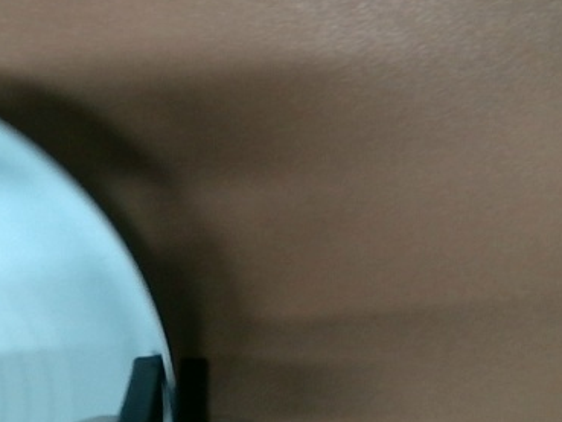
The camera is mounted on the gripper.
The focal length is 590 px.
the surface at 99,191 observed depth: 15 centimetres
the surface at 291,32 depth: 14 centimetres
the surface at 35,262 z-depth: 15 centimetres
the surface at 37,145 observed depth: 14 centimetres
